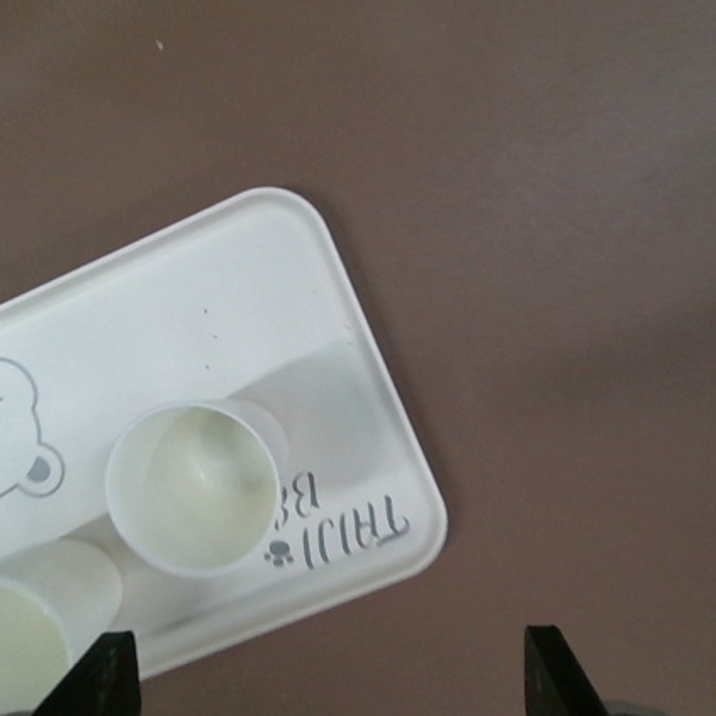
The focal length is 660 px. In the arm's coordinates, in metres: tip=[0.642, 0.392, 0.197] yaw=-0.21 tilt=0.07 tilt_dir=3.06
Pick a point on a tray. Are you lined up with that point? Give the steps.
Tray: pixel (168, 314)
Going straight down, the gripper lands at: (377, 464)
Gap right in the image ≈ -0.112 m
Gap up in the image ≈ 0.084 m
Image right, in the arm's axes = (cos(yaw), sin(yaw)) = (cos(-0.21), sin(-0.21)) = (0.978, -0.208)
Image up, in the arm's axes = (-sin(yaw), cos(yaw)) = (0.208, 0.978)
Move = gap right × image right + gap up × image up = -0.112 × (0.978, -0.208) + 0.084 × (0.208, 0.978) = (-0.092, 0.105) m
Target = tip + move = (0.642, 0.392) + (-0.092, 0.105) = (0.550, 0.497) m
Length of the move = √((-0.092)² + 0.105²) = 0.140 m
Lined up (within 0.02 m)? 0.140 ≥ 0.02, so no
